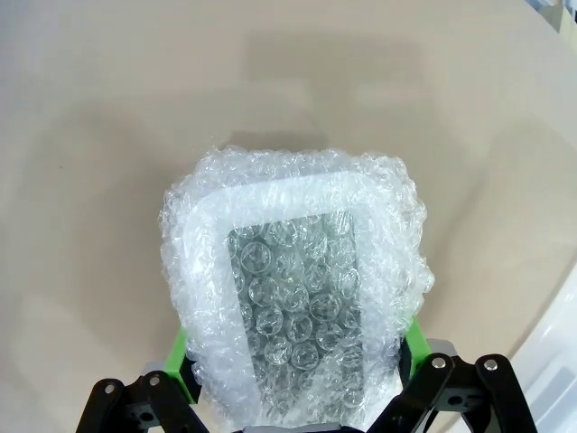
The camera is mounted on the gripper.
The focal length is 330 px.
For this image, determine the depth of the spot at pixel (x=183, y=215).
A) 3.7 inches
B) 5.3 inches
A
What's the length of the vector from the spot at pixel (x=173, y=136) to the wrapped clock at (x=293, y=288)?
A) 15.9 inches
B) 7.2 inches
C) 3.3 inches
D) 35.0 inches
C
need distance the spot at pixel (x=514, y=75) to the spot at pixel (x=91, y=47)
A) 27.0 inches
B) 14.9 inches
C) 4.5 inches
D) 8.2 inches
D
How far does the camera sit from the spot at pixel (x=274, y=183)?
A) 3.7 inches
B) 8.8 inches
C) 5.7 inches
A
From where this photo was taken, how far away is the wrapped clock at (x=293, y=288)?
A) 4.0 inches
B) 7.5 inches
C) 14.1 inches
A
